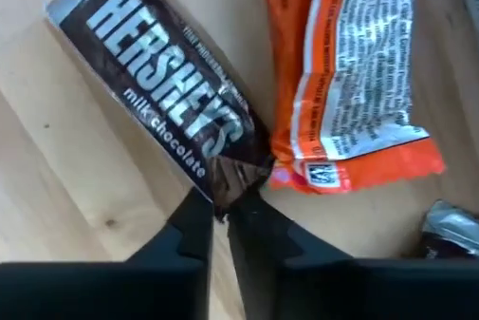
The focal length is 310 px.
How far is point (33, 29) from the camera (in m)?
0.098
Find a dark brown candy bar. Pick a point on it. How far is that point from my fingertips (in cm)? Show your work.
Where the fingertips would meet: pixel (227, 200), depth ≈ 10.9 cm
Dark brown candy bar: pixel (147, 54), depth ≈ 8.2 cm
Forward = object depth - fingertip depth = 8.2 - 10.9 = -2.7 cm
Right of the fingertips ≈ -2.4 cm
Down from the fingertips ≈ -4.3 cm
Total distance = sqrt(forward^2 + right^2 + down^2) = sqrt((-2.7)^2 + (-2.4)^2 + (-4.3)^2) = 5.6 cm
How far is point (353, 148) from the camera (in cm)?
7.8
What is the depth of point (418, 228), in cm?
9.8
